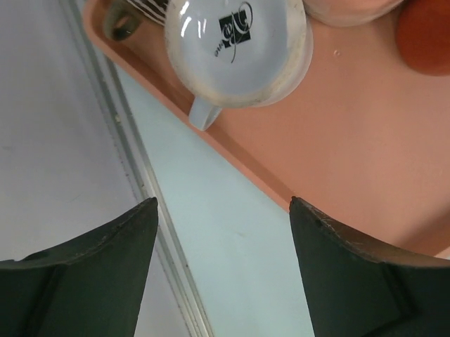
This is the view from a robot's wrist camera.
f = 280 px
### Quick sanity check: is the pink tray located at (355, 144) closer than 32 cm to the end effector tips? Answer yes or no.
Yes.

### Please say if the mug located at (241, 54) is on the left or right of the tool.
My answer: right.

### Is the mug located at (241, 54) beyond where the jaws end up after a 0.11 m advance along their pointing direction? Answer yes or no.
No.

